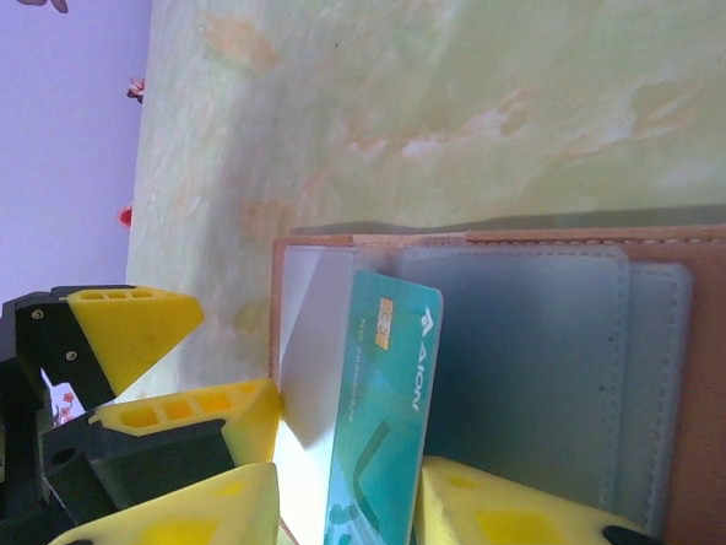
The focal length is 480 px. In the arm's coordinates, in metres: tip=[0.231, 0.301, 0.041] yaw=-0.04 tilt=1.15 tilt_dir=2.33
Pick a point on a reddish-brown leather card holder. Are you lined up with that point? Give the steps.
Reddish-brown leather card holder: pixel (705, 370)
Spot straight below the gripper: (375, 479)
Gap right in the image ≈ 0.052 m
Gap up in the image ≈ 0.017 m
Image right, in the arm's axes = (cos(yaw), sin(yaw)) = (cos(-0.04), sin(-0.04)) = (0.999, -0.040)
Image up, in the arm's axes = (-sin(yaw), cos(yaw)) = (0.040, 0.999)
Move = gap right * image right + gap up * image up = 0.052 * (0.999, -0.040) + 0.017 * (0.040, 0.999) = (0.053, 0.015) m
Goal = tip + move = (0.231, 0.301) + (0.053, 0.015) = (0.284, 0.316) m
Distance to move = sqrt(0.053^2 + 0.015^2) = 0.055 m
Lined up (within 0.02 m)? 0.055 >= 0.02, so no
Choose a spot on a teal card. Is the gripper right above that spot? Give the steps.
Teal card: pixel (390, 405)
Spot straight below the gripper: (375, 479)
Gap right in the image ≈ 0.007 m
Gap up in the image ≈ 0.014 m
Image right, in the arm's axes = (cos(yaw), sin(yaw)) = (cos(-0.04), sin(-0.04)) = (0.999, -0.040)
Image up, in the arm's axes = (-sin(yaw), cos(yaw)) = (0.040, 0.999)
Move = gap right * image right + gap up * image up = 0.007 * (0.999, -0.040) + 0.014 * (0.040, 0.999) = (0.008, 0.014) m
Goal = tip + move = (0.231, 0.301) + (0.008, 0.014) = (0.239, 0.315) m
Distance to move = sqrt(0.008^2 + 0.014^2) = 0.016 m
Lined up (within 0.02 m)? 0.016 < 0.02, so yes
